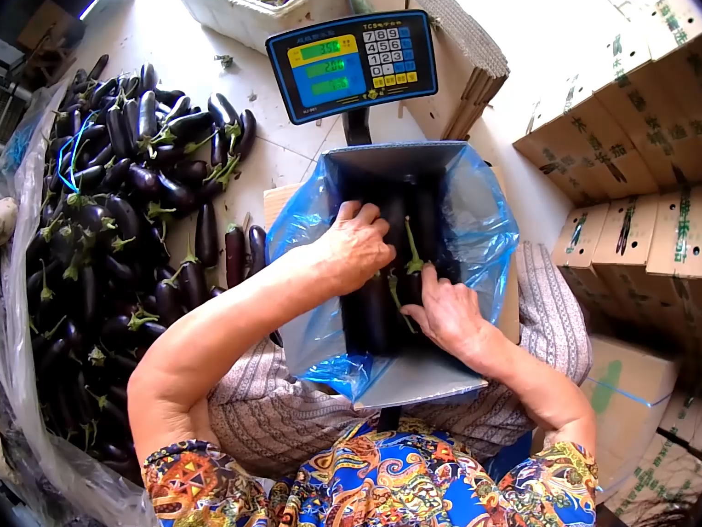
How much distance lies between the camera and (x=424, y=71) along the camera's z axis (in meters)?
0.355

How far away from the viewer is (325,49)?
0.314 m

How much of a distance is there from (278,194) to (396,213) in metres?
0.179

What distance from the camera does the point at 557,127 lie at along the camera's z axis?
1.611 ft

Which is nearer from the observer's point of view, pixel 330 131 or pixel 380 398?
pixel 380 398

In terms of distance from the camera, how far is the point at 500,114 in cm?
68.6

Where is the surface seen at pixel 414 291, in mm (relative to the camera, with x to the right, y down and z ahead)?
(95, 42, 418)

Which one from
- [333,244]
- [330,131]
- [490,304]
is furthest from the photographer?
[330,131]

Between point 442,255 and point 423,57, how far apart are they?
31.4 centimetres

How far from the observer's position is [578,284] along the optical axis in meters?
0.625

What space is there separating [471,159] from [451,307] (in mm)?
208

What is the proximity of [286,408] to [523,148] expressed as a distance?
2.825 feet

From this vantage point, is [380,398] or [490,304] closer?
[380,398]

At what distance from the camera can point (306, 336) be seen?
1.320 feet

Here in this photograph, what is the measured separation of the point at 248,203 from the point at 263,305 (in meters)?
0.523

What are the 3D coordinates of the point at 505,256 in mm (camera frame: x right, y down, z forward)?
(230, -10, 377)

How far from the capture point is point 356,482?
26.3 centimetres

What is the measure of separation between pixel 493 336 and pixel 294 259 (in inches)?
9.94

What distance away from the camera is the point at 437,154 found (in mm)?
402

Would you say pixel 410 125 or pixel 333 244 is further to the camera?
pixel 410 125

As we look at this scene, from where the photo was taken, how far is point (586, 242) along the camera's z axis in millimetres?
562

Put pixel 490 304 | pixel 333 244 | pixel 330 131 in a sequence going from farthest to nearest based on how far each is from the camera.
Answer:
pixel 330 131, pixel 490 304, pixel 333 244

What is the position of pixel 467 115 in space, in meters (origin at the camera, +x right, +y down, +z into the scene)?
(0.218, -0.277, 0.444)
